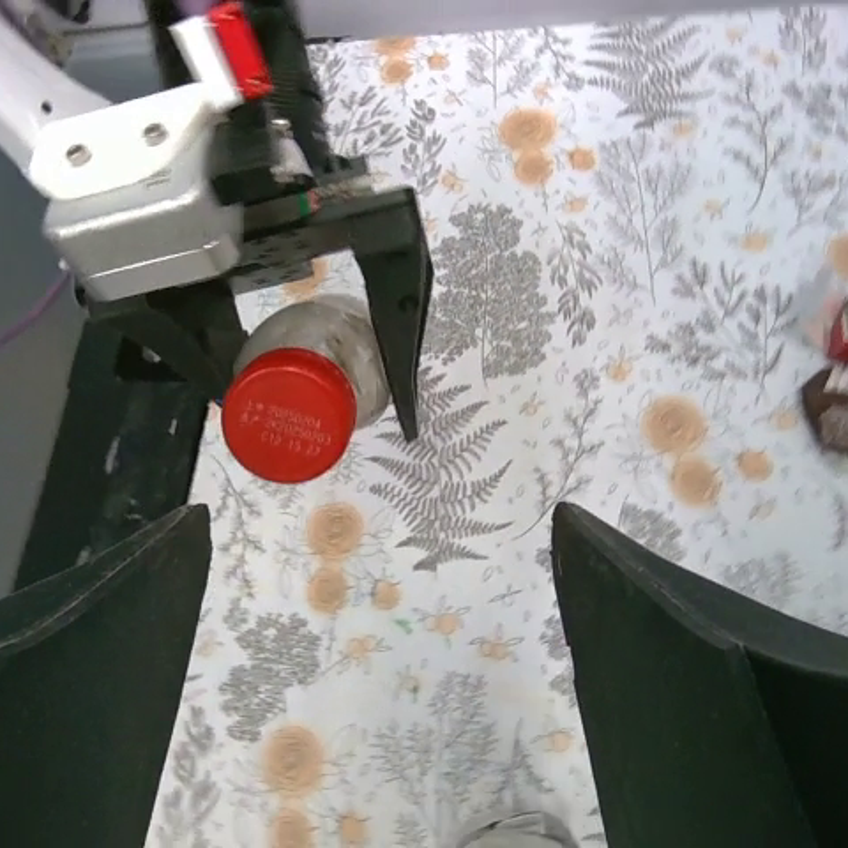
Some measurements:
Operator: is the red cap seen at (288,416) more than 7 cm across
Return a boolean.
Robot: False
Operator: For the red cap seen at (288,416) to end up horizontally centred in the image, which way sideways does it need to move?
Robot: Right.
